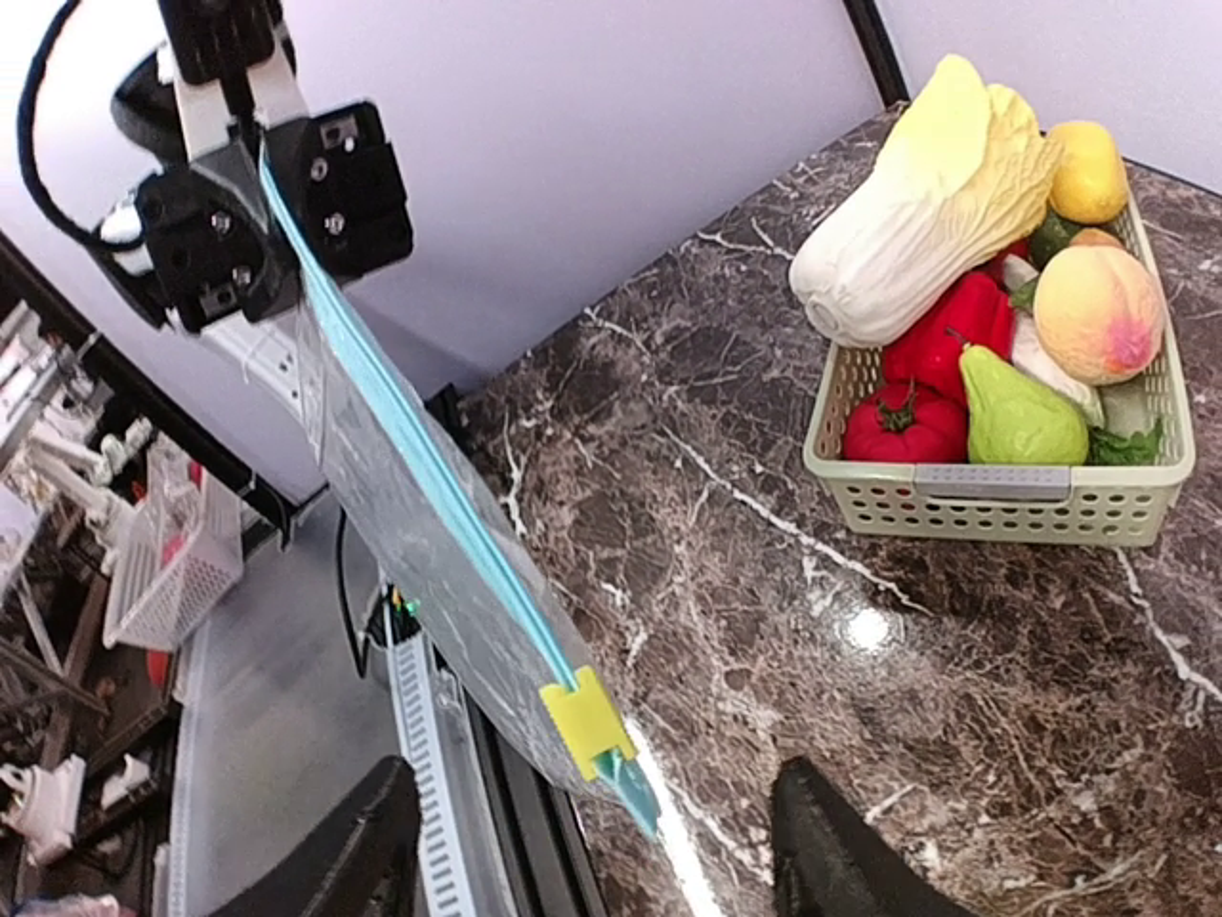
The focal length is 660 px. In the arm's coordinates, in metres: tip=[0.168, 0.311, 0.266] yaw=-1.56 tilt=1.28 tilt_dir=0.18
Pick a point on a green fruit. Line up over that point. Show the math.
Green fruit: pixel (1024, 425)
Going straight down, the gripper lands at: (862, 894)
Gap right in the picture ≈ 0.143 m
Gap up in the picture ≈ 0.175 m
Picture right, in the arm's axes = (cos(yaw), sin(yaw)) = (cos(-1.56), sin(-1.56)) = (0.011, -1.000)
Picture up, in the arm's axes = (-sin(yaw), cos(yaw)) = (1.000, 0.011)
Move = gap right * picture right + gap up * picture up = 0.143 * (0.011, -1.000) + 0.175 * (1.000, 0.011) = (0.177, -0.141) m
New position = tip + move = (0.168, 0.311) + (0.177, -0.141) = (0.345, 0.170) m
Distance to move = sqrt(0.177^2 + (-0.141)^2) = 0.226 m
Lined up before the move (within 0.02 m)? 0.226 >= 0.02, so no
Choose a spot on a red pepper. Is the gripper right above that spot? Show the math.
Red pepper: pixel (974, 314)
Going straight down, the gripper lands at: (862, 894)
Gap right in the picture ≈ 0.155 m
Gap up in the picture ≈ 0.262 m
Picture right, in the arm's axes = (cos(yaw), sin(yaw)) = (cos(-1.56), sin(-1.56)) = (0.011, -1.000)
Picture up, in the arm's axes = (-sin(yaw), cos(yaw)) = (1.000, 0.011)
Move = gap right * picture right + gap up * picture up = 0.155 * (0.011, -1.000) + 0.262 * (1.000, 0.011) = (0.264, -0.152) m
New position = tip + move = (0.168, 0.311) + (0.264, -0.152) = (0.432, 0.159) m
Distance to move = sqrt(0.264^2 + (-0.152)^2) = 0.305 m
Lined up (within 0.02 m)? 0.305 >= 0.02, so no
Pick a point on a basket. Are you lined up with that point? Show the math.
Basket: pixel (1110, 507)
Going straight down, the gripper lands at: (862, 894)
Gap right in the picture ≈ 0.174 m
Gap up in the picture ≈ 0.135 m
Picture right, in the arm's axes = (cos(yaw), sin(yaw)) = (cos(-1.56), sin(-1.56)) = (0.011, -1.000)
Picture up, in the arm's axes = (-sin(yaw), cos(yaw)) = (1.000, 0.011)
Move = gap right * picture right + gap up * picture up = 0.174 * (0.011, -1.000) + 0.135 * (1.000, 0.011) = (0.137, -0.173) m
New position = tip + move = (0.168, 0.311) + (0.137, -0.173) = (0.305, 0.138) m
Distance to move = sqrt(0.137^2 + (-0.173)^2) = 0.221 m
Lined up (within 0.02 m)? 0.221 >= 0.02, so no
